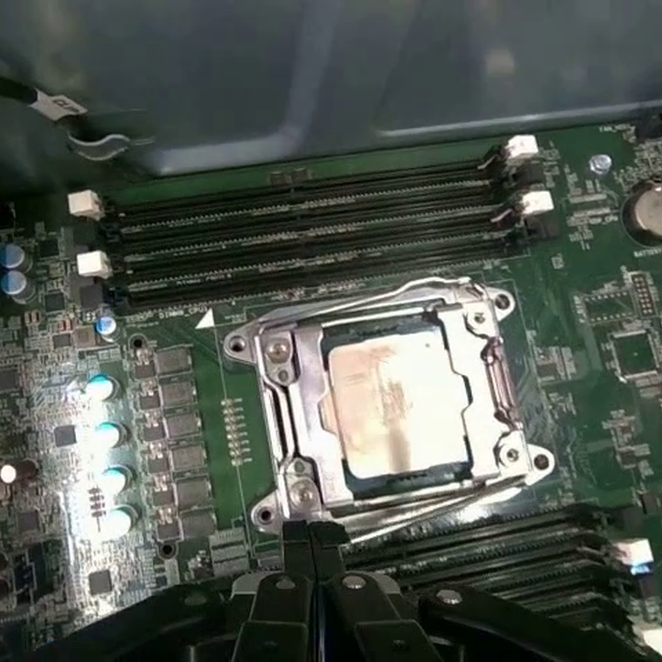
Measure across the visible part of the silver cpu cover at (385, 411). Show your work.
Physical size ≈ 8.3 cm
Endpoints: (267, 436), (510, 385)
Size in pixels = √((510 − 267)² + (436 − 385)²) = 248 px
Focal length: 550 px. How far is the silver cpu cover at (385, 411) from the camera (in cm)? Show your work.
Distance = focal length × physical size ÷ size in pixels = 550 × 8.3 ÷ 248 = 18.4 cm
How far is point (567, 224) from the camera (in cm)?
20.1
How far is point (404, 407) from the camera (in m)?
0.176
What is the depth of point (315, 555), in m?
0.133
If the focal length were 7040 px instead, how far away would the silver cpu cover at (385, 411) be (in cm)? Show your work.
Distance = focal length × physical size ÷ size in pixels = 7040 × 8.3 ÷ 248 = 235.6 cm
